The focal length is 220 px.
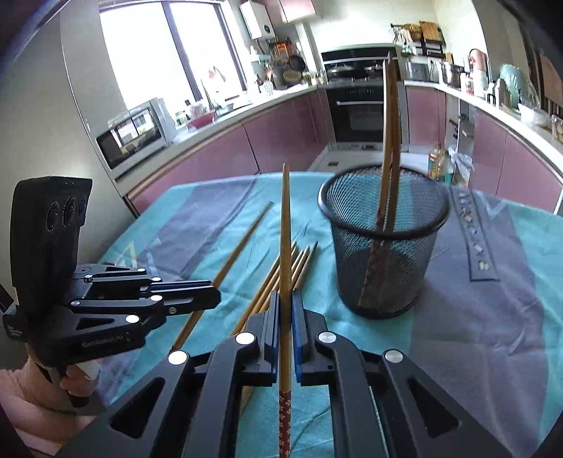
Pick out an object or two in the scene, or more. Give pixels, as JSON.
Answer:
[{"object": "mesh holder", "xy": [384, 240]}, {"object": "counter", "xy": [246, 106]}, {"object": "window", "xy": [169, 56]}]

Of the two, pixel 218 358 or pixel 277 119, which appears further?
pixel 277 119

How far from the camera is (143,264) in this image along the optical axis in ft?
1.013

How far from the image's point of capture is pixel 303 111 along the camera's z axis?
1.683 m

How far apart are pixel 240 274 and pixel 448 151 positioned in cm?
170.8

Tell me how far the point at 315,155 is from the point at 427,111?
1.280 metres

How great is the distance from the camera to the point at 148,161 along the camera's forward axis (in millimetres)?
649

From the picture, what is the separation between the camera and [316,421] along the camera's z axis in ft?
0.373

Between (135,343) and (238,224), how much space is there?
0.236m

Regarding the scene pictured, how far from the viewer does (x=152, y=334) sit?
201mm

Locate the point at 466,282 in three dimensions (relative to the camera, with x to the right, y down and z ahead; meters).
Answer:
(0.174, 0.037, 0.148)

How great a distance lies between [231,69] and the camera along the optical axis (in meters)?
1.649

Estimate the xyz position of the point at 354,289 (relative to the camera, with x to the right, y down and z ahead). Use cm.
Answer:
(5.4, 3.5, 15.6)

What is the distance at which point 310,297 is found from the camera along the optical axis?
7.66 inches

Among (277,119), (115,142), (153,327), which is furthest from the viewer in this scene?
(277,119)

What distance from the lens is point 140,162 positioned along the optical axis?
744 millimetres

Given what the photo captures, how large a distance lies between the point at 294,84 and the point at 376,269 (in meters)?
2.804

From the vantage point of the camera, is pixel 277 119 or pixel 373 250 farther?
pixel 277 119
